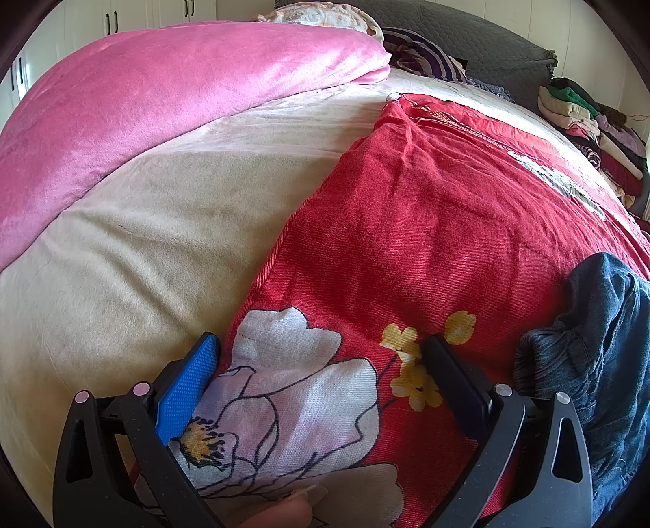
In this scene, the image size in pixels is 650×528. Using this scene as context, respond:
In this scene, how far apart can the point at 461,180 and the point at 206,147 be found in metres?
0.23

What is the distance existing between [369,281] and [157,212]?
15.2 centimetres

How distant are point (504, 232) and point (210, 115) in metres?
0.34

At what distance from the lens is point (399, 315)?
3.79 inches

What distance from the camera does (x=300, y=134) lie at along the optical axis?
0.24 meters

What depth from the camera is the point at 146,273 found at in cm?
11.8

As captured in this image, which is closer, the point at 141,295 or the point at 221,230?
the point at 141,295

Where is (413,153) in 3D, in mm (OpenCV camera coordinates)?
(62, -78, 149)

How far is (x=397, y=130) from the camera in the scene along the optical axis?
0.557 feet

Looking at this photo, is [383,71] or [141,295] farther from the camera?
[383,71]

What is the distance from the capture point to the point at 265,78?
11.12 inches

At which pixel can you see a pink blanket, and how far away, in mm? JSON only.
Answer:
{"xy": [154, 106], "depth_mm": 193}

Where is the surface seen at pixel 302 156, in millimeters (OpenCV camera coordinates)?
(-15, -87, 179)

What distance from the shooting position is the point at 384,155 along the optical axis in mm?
137

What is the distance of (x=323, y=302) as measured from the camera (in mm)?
100

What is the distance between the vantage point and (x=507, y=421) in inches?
1.77

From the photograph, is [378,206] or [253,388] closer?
[253,388]

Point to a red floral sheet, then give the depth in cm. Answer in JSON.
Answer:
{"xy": [427, 227], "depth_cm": 11.2}

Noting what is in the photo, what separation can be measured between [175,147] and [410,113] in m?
0.31
